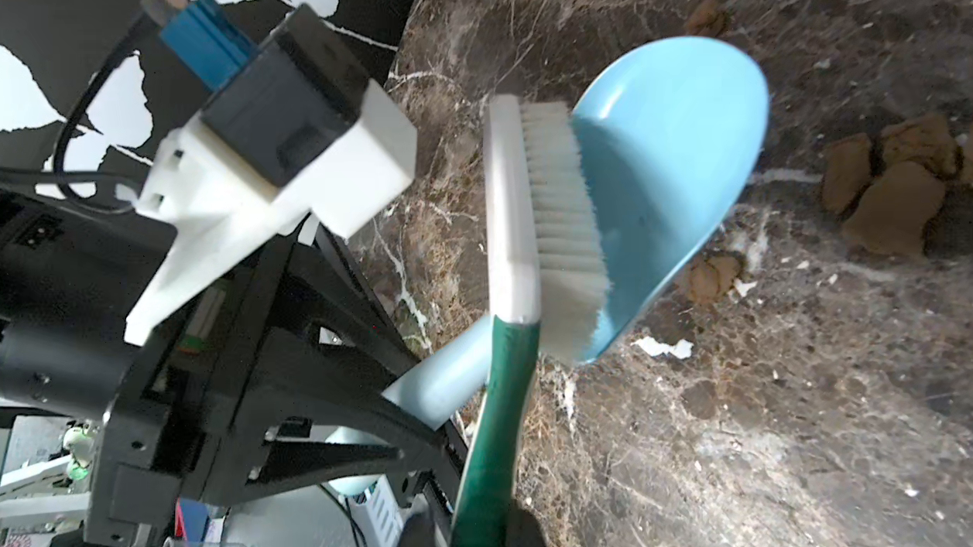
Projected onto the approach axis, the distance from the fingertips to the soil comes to 113 mm.
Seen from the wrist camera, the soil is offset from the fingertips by 150 mm to the right.
